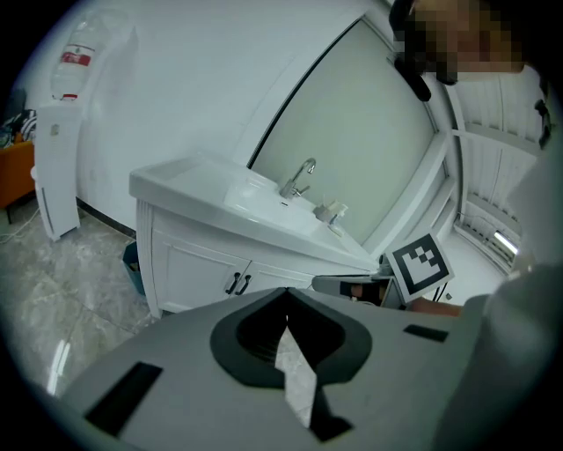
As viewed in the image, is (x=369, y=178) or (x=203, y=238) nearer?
(x=203, y=238)

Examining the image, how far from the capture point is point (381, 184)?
1125 millimetres

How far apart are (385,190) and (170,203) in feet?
5.403

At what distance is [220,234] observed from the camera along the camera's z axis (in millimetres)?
316

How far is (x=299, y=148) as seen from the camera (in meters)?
0.822

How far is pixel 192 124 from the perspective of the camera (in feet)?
1.628

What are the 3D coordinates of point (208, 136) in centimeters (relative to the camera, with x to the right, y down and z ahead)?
(-38.4, -44.3, 55.0)

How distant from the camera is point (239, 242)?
1.123 feet

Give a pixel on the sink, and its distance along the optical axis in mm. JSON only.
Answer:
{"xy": [263, 198], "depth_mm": 665}

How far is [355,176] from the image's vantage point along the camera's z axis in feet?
3.340

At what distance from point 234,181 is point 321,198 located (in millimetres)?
701

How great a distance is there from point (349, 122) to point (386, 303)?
114.0 cm

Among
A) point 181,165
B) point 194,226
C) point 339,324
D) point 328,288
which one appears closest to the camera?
point 339,324

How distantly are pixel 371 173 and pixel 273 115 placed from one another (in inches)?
38.55

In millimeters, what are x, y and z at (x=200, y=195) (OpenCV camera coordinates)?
(-171, -59, 243)

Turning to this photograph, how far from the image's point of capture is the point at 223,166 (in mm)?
600

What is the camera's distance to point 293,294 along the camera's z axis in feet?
0.309

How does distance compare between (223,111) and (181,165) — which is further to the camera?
(223,111)
